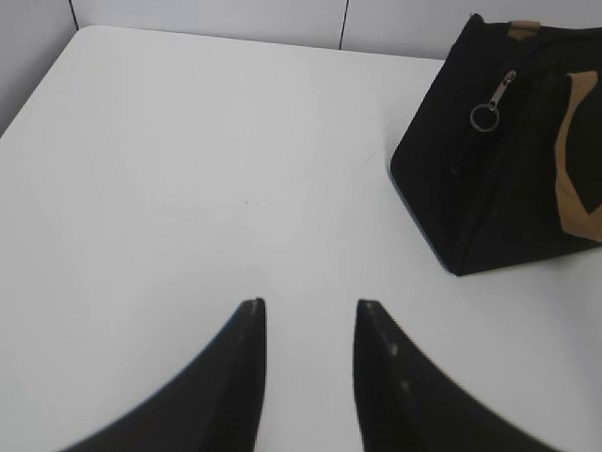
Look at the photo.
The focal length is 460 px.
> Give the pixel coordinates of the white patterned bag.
White patterned bag not visible.
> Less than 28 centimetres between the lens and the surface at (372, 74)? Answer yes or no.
No.
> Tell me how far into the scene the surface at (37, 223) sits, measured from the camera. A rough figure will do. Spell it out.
Forty centimetres.
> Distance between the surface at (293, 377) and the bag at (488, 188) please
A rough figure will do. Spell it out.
Twenty-one centimetres.
